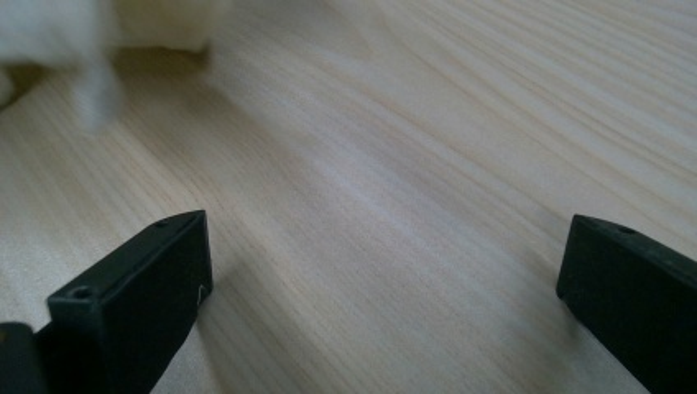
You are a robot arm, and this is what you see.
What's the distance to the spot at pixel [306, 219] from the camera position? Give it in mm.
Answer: 106 mm
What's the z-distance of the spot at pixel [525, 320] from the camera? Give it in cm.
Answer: 9.3 cm
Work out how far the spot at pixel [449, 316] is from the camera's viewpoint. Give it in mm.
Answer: 94 mm
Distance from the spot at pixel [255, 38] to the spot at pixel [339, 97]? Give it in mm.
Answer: 46 mm
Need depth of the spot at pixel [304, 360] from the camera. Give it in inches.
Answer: 3.5 in
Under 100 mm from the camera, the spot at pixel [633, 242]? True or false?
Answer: true
